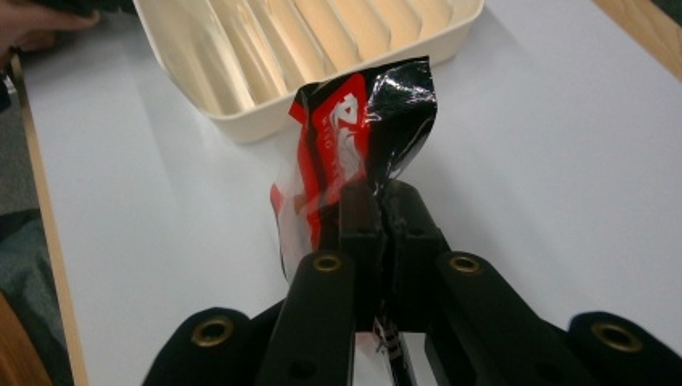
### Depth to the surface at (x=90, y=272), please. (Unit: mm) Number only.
245

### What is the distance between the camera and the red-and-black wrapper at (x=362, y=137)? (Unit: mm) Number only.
104

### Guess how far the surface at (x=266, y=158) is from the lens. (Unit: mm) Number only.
274

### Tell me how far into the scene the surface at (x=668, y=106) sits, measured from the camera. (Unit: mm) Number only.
284

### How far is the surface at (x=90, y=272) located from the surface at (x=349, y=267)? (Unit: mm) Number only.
251

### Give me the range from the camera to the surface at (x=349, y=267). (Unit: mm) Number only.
72

